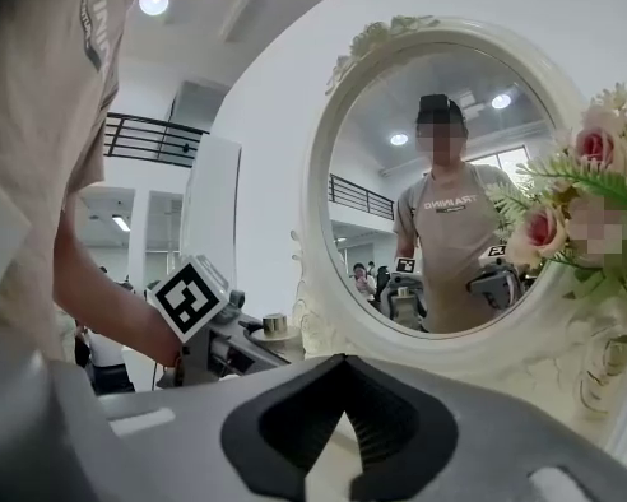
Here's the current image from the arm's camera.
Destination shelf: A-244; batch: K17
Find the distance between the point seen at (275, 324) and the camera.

~23.1 centimetres

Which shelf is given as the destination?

The destination shelf is A-244.

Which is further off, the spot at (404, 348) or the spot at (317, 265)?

The spot at (317, 265)

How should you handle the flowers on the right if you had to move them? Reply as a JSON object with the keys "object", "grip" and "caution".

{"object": "pink flowers with green leaves", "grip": "light, low on the stems", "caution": "avoid crushing the petals or knocking the mirror"}

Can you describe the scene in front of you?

I'm in a bright, white-walled room with a balcony railing higher up and some people in the background. Ahead is an oval mirror in an ornate cream frame, with pink flowers to its right. The mirror shows a person in a cap and an apron, with a gripper device near each hand.

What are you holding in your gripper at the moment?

Nothing that I can see.

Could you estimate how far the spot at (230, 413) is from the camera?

~4.7 centimetres

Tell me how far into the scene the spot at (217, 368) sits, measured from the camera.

~18.7 centimetres

